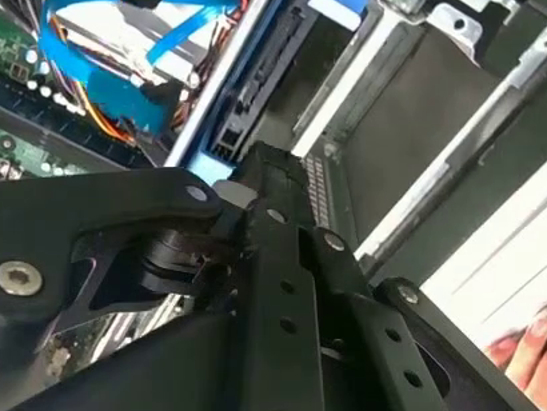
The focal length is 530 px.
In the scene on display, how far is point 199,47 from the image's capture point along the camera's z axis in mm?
327

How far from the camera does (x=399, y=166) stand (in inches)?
10.05

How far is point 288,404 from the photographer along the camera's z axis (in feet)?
0.231

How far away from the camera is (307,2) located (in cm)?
16.4

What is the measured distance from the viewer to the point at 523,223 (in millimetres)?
395

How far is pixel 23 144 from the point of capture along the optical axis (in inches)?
13.79

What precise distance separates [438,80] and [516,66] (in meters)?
0.091

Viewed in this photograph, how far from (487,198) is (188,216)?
4.49 inches

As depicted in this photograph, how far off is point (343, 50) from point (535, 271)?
1.040 feet

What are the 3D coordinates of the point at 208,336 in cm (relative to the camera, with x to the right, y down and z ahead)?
(-1.1, 2.1, 8.5)

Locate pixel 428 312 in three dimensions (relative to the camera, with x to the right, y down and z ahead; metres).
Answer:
(0.034, 0.024, 0.120)

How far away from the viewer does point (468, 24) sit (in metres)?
0.165

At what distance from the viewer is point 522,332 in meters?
0.454

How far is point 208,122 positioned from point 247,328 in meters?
0.127

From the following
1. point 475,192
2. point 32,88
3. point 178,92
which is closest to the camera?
point 178,92

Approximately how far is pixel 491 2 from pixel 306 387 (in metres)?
0.134

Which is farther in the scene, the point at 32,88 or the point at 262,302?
the point at 32,88

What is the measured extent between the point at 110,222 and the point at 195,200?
0.081 ft

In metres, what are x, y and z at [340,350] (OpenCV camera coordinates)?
(0.013, 0.029, 0.105)

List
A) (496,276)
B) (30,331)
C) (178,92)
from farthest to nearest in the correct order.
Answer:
(496,276), (178,92), (30,331)

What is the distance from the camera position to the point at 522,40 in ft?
0.521

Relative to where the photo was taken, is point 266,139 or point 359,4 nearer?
point 359,4
